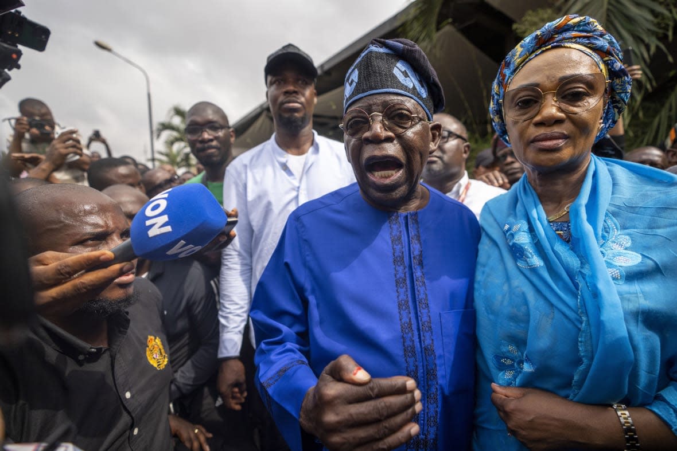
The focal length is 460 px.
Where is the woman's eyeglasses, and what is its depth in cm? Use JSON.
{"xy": [564, 97], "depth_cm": 67.3}
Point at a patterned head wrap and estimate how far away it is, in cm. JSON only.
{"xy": [567, 38], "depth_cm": 68.3}
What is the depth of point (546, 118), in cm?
66.9
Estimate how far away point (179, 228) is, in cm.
66.2
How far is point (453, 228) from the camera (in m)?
0.787
